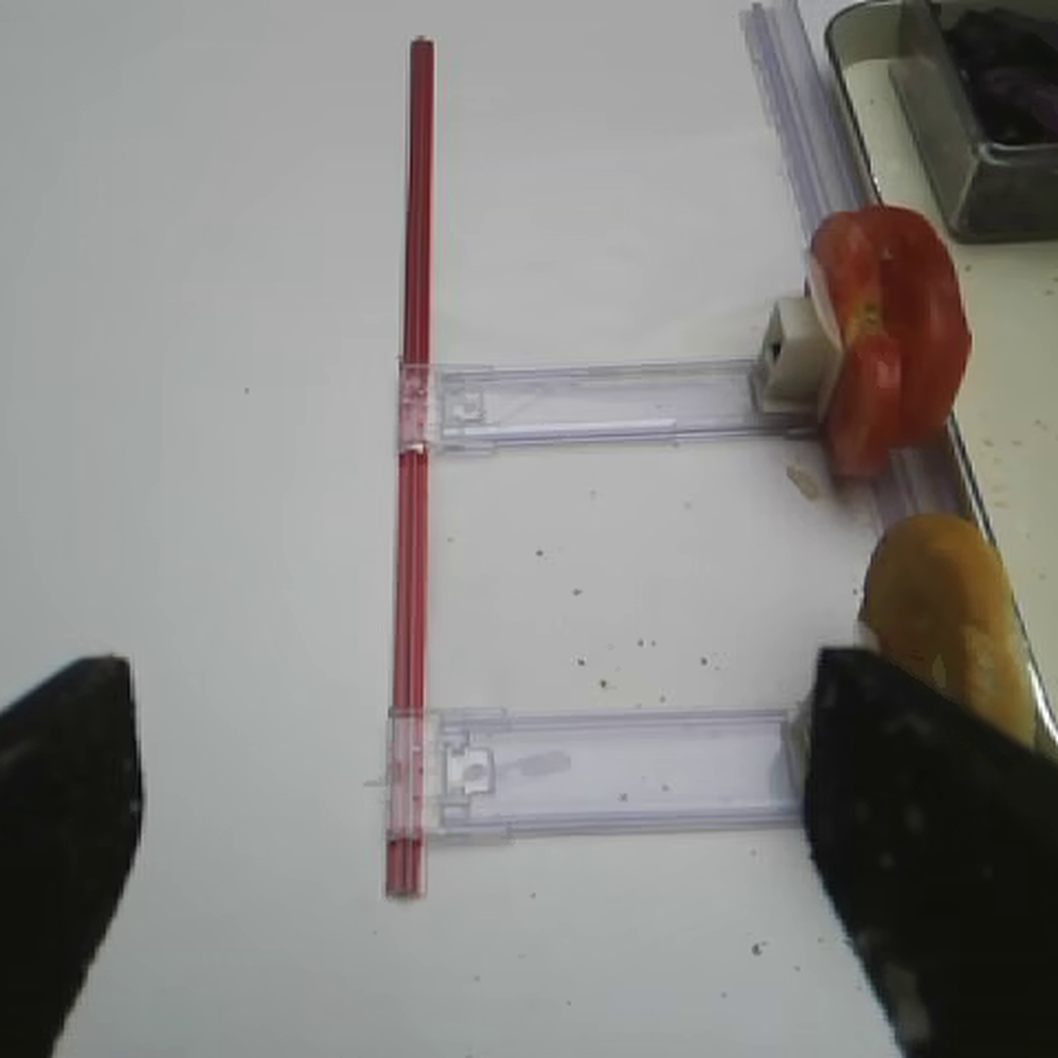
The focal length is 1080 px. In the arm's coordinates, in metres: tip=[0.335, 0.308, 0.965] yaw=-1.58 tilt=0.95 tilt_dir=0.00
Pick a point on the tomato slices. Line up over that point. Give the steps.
Tomato slices: pixel (882, 336)
Spot straight below the gripper: (483, 991)
Offset right in the picture ≈ 0.120 m
Offset up in the picture ≈ 0.162 m
Picture right, in the arm's axes = (cos(yaw), sin(yaw)) = (cos(-1.58), sin(-1.58)) = (-0.009, -1.000)
Picture up, in the arm's axes = (-sin(yaw), cos(yaw)) = (1.000, -0.009)
Move = offset right * picture right + offset up * picture up = 0.120 * (-0.009, -1.000) + 0.162 * (1.000, -0.009) = (0.161, -0.121) m
Goal = tip + move = (0.335, 0.308) + (0.161, -0.121) = (0.496, 0.187) m
Length of the move = sqrt(0.161^2 + (-0.121)^2) = 0.201 m
Lined up already (within 0.02 m)? 0.201 >= 0.02, so no
